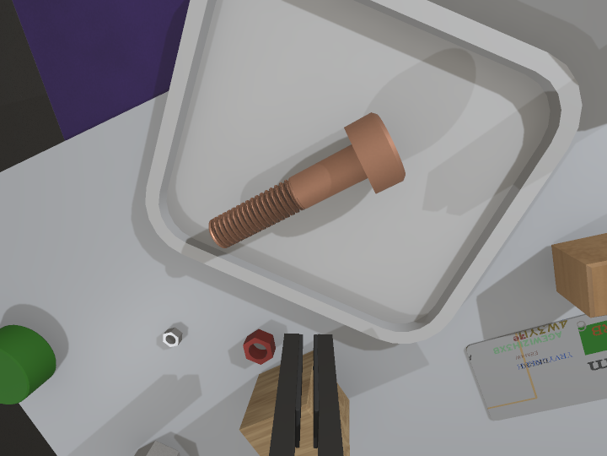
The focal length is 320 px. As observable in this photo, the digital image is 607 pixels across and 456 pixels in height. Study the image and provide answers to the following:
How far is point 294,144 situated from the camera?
0.15m

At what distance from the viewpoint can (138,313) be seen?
19.4 cm

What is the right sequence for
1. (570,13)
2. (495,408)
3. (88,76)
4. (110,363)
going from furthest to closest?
(110,363) → (495,408) → (88,76) → (570,13)

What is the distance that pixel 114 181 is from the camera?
16.9 centimetres

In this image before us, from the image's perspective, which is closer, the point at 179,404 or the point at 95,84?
the point at 95,84

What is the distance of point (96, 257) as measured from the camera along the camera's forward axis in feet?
0.61

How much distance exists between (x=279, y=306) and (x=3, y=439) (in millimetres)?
1800

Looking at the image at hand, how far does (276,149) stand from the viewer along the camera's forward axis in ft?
0.49

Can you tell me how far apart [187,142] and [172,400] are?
0.17 m

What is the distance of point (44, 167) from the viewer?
6.78 inches

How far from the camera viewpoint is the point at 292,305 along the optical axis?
0.18 metres

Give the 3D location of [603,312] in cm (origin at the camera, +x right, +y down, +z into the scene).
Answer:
(12.4, 3.5, 13.1)

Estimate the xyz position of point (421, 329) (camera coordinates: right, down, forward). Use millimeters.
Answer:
(60, 51, 160)

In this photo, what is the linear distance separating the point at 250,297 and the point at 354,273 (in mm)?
61

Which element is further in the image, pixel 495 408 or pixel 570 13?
pixel 495 408

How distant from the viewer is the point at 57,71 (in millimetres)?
158

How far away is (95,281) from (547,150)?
241 mm
